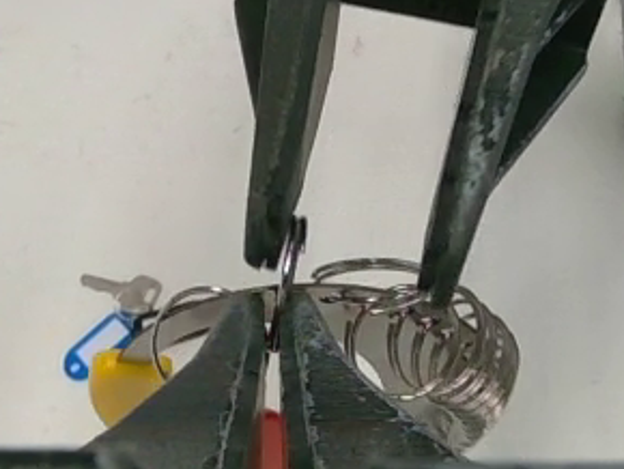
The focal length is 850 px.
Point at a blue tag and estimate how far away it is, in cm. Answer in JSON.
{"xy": [117, 325], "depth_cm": 48.6}
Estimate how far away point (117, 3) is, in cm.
63.3
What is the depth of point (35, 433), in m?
0.462
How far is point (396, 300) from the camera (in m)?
0.150
